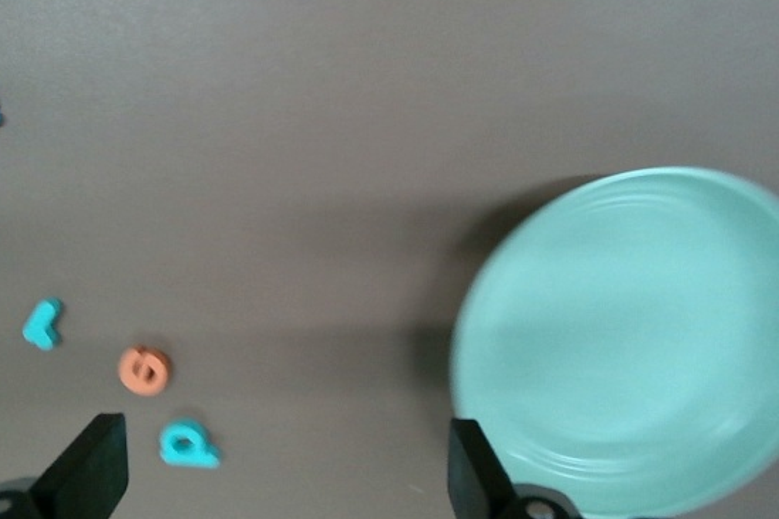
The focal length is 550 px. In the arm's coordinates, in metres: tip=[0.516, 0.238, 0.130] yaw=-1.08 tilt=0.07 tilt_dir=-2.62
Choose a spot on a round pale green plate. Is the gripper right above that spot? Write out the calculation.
Round pale green plate: pixel (616, 352)
Spot straight below the gripper: (305, 292)
Gap right in the image ≈ 0.173 m
Gap up in the image ≈ -0.036 m
Image right, in the arm's axes = (cos(yaw), sin(yaw)) = (cos(-1.08), sin(-1.08)) = (0.471, -0.882)
Image up, in the arm's axes = (-sin(yaw), cos(yaw)) = (0.882, 0.471)
Move = gap right × image right + gap up × image up = 0.173 × (0.471, -0.882) + (-0.036) × (0.882, 0.471) = (0.050, -0.170) m
Target = tip + move = (0.516, 0.238) + (0.050, -0.170) = (0.566, 0.068) m
Distance to move = √(0.050² + (-0.170)²) = 0.177 m
Lined up (within 0.02 m)? 0.177 ≥ 0.02, so no
